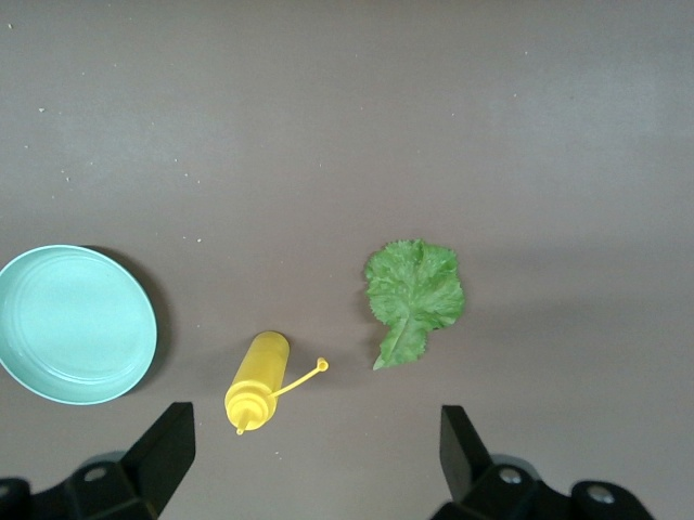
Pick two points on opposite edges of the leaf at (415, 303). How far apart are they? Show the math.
Actual span ≈ 14.0 cm
Edge pixels: (410, 241), (420, 355)
Span in the image = √((420 − 410)² + (355 − 241)²) = 114 px
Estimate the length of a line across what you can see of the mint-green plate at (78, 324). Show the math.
Actual span ≈ 19.4 cm
Edge pixels: (78, 247), (78, 403)
Span in the image = 403 − 247 = 156 px
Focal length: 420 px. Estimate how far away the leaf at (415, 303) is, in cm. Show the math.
Depth = focal length × actual span / span in the image = 420 × 14.0 / 114 = 51.6 cm
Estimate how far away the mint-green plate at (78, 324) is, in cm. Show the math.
Depth = focal length × actual span / span in the image = 420 × 19.4 / 156 = 52.2 cm
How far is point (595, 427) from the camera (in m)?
0.546
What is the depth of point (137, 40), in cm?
45.5
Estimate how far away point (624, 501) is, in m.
0.092
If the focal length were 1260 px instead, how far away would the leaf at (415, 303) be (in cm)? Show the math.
Depth = focal length × actual span / span in the image = 1260 × 14.0 / 114 = 154.7 cm
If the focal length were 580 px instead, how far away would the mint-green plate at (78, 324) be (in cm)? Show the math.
Depth = focal length × actual span / span in the image = 580 × 19.4 / 156 = 72.1 cm
